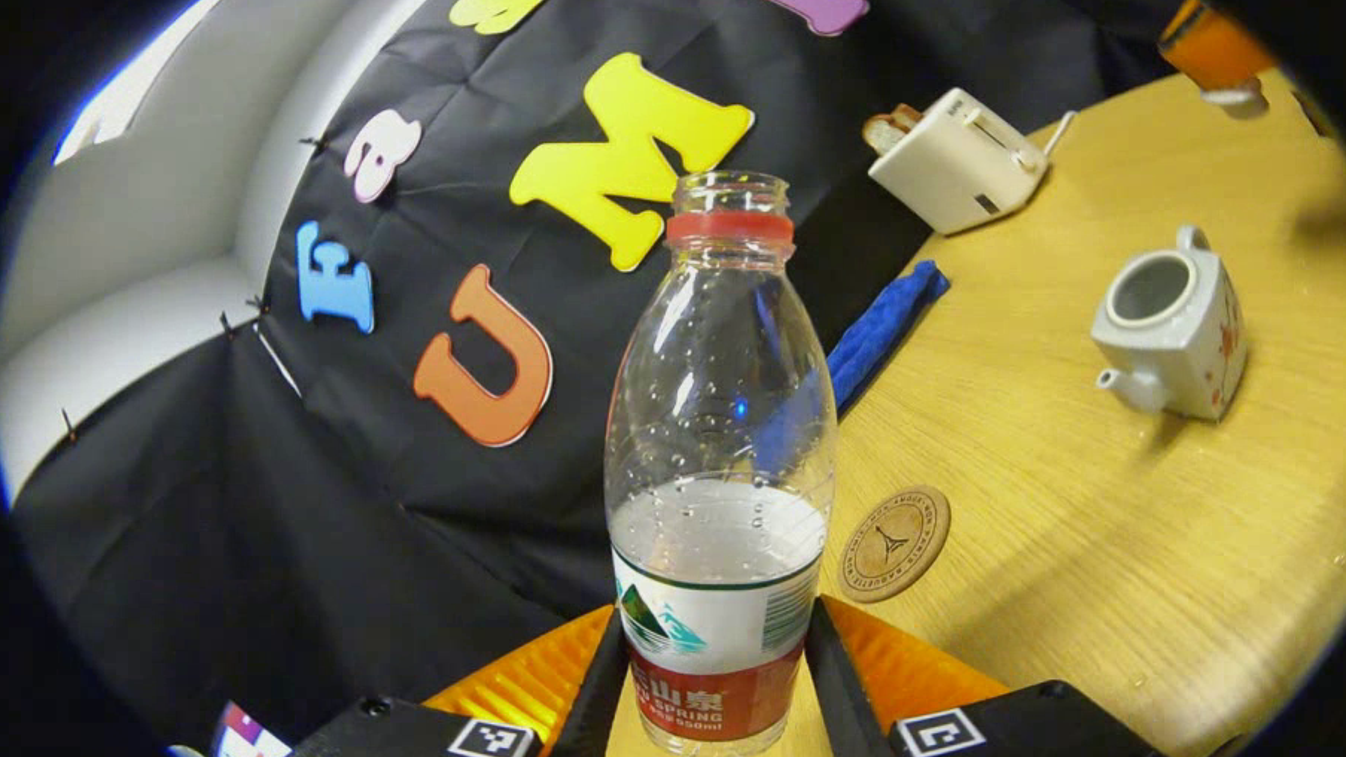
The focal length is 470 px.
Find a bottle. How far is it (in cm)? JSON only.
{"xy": [719, 428], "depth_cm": 9.7}
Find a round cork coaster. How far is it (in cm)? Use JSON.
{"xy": [892, 552], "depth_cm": 27.8}
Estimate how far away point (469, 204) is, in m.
0.620
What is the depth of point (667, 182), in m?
0.578
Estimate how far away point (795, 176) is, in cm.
56.8
